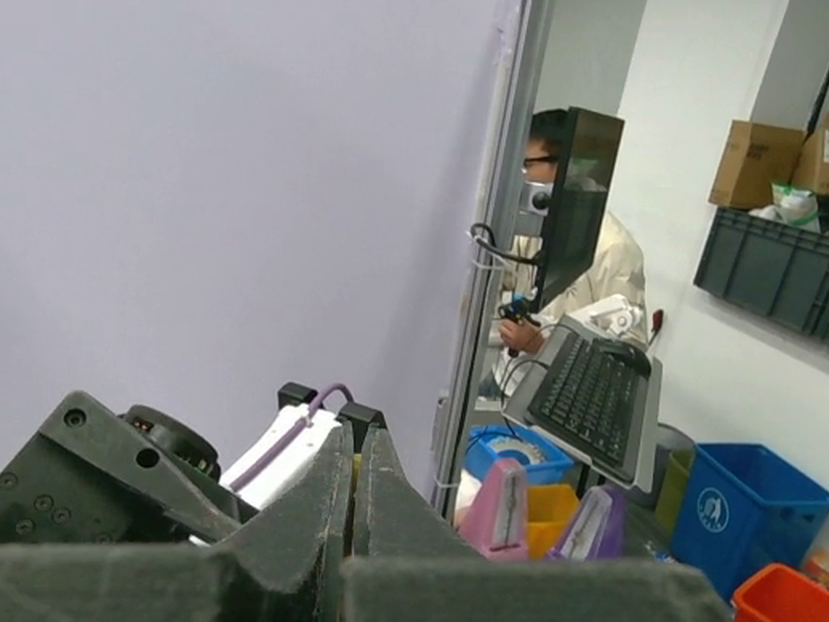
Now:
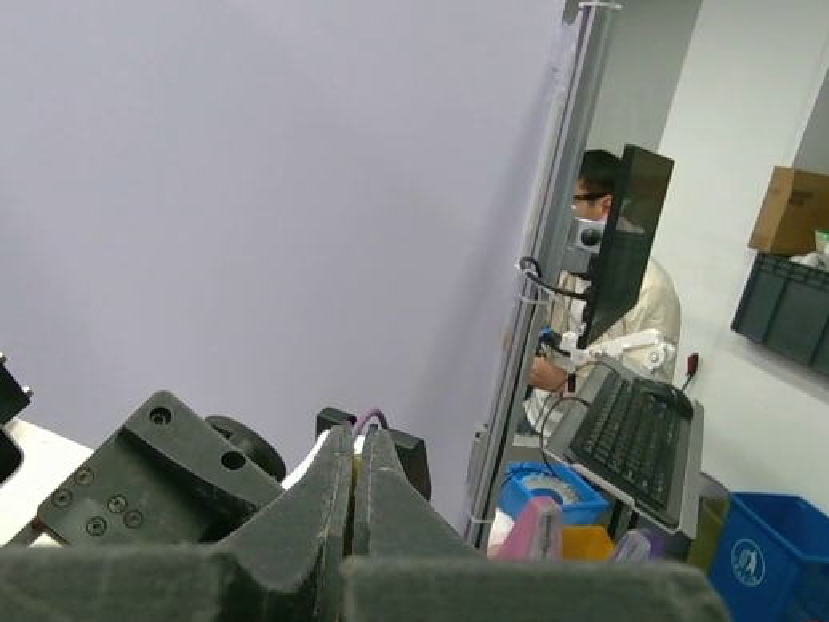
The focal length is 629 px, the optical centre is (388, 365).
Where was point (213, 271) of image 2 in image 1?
[163, 249]
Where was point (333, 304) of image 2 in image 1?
[288, 278]
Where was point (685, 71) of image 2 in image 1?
[644, 24]
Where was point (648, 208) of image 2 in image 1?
[602, 169]
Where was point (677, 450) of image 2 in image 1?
[635, 407]
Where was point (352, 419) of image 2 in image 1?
[313, 393]
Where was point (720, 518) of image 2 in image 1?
[687, 469]
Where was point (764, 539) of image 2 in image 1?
[727, 487]
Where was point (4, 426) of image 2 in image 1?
moved
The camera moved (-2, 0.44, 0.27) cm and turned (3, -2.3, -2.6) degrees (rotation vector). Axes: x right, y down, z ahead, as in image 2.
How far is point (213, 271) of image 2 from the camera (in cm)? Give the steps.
Match in image 1: (163, 249)
Lens distortion: small
Without the rotation = (163, 249) rotated by (-3, 2.3, 2.6) degrees = (197, 275)
Parallax in x = 197 - 213 = -16 px
Pixels from centre = 197 - 388 = -191 px
Depth = (focal length * move right - pixels from centre * move ahead) / parallax = (629 * (-2) - (-191) * 0.27) / (-16) = (-1258 - (-51.57)) / (-16) = -1206.43 / (-16) = 75.4 cm
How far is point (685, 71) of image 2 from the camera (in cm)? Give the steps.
Match in image 1: (644, 24)
Lens distortion: small
Without the rotation = (644, 24) rotated by (-3, 2.3, 2.6) degrees = (681, 72)
Parallax in x = 681 - 685 = -4 px, too small to triangulate
Depth ~ 316.0 cm
